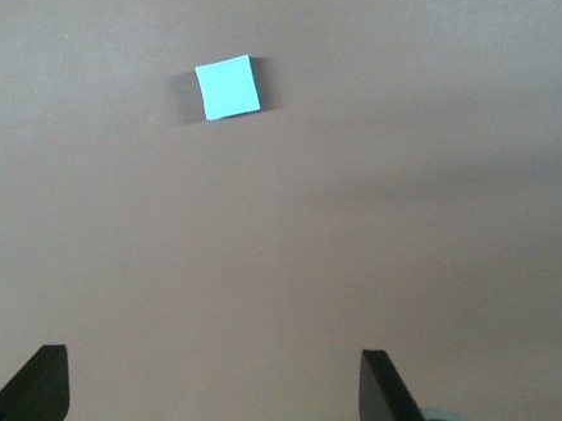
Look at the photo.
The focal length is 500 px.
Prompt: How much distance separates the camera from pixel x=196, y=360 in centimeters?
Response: Around 66.6 cm

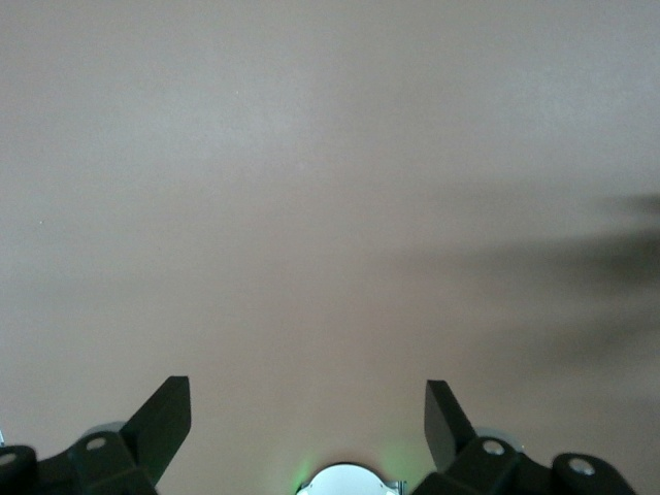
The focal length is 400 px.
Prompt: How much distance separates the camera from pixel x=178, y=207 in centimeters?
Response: Around 60.9 cm

